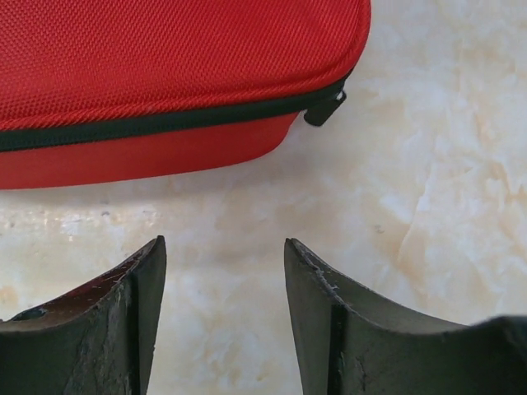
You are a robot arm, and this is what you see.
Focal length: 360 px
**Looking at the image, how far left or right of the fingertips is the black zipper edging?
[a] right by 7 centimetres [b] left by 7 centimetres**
[b]

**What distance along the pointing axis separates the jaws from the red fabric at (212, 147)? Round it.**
5 centimetres.

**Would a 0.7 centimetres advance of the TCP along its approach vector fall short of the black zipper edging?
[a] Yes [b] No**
[a]

